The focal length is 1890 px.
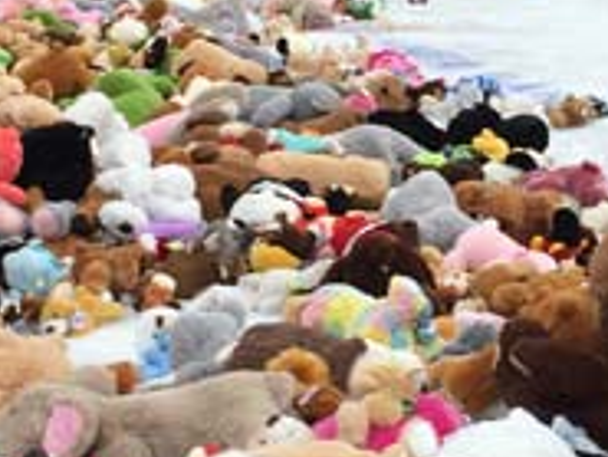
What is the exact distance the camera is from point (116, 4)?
867 cm

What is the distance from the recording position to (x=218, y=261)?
4702 mm

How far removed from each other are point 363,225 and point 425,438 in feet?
5.15

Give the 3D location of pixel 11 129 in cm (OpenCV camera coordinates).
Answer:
(-86, -29, 553)

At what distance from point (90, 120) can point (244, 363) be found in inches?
82.6

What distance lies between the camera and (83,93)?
641 centimetres

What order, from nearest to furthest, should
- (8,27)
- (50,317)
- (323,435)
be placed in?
(323,435) < (50,317) < (8,27)

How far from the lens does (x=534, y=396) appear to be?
3.33 m

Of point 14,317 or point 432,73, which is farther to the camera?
point 432,73

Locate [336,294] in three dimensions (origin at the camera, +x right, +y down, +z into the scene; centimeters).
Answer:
(7, 14, 405)

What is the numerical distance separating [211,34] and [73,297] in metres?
3.36

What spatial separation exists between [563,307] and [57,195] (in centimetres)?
211

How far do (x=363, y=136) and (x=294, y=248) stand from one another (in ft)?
3.26

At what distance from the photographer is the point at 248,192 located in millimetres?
5085

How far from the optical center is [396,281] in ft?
13.3

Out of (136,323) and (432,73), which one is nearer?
(136,323)

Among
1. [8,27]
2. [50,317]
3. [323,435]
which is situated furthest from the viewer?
[8,27]

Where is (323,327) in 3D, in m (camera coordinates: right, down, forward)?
(0.04, 0.20, 3.93)

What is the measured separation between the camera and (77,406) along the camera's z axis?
3.34 meters

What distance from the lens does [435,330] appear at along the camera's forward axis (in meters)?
4.01

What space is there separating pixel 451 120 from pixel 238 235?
1652 millimetres

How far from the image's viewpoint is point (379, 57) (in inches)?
300
